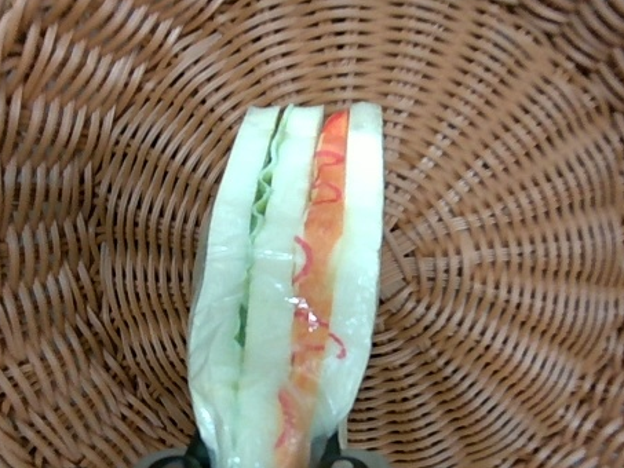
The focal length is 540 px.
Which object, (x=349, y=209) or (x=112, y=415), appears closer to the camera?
(x=349, y=209)

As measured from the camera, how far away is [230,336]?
131 mm

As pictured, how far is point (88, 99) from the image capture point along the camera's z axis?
0.654 feet

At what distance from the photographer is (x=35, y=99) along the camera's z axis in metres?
0.186

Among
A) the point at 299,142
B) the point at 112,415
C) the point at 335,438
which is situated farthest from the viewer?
the point at 112,415

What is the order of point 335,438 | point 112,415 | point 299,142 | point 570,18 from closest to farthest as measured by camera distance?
1. point 335,438
2. point 299,142
3. point 570,18
4. point 112,415

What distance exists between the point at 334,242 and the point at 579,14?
12.5 centimetres

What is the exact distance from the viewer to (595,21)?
184 mm

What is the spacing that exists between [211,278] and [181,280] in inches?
3.39

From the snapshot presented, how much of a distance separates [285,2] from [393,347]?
0.461 feet

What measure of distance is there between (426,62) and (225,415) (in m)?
0.147

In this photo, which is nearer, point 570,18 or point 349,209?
point 349,209

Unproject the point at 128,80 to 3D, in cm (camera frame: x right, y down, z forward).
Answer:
(-7.0, -5.8, 20.6)

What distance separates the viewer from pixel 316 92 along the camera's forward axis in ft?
0.673

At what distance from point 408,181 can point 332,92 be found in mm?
44

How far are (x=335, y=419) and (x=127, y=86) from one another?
0.492 ft

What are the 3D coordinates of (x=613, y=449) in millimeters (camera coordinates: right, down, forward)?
(117, 84, 202)

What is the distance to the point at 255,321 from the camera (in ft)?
0.435

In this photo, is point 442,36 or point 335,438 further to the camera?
point 442,36

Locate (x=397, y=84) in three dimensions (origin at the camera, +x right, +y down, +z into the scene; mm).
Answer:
(32, -56, 204)

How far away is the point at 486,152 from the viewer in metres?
0.202

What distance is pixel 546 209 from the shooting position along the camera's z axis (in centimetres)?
20.3

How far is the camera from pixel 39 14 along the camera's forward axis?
0.564 feet
